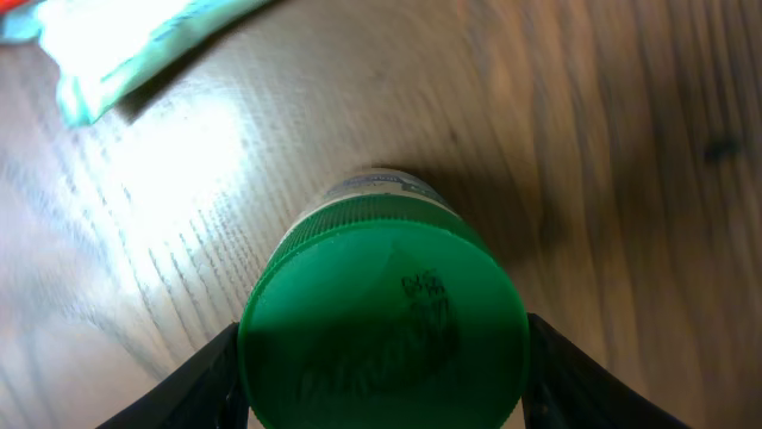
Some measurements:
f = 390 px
Q1. move needed by the fingertips to reach the green-lidded jar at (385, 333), gripper frame
A1. About 0.1 in right, 0.5 in up and 0.3 in back.

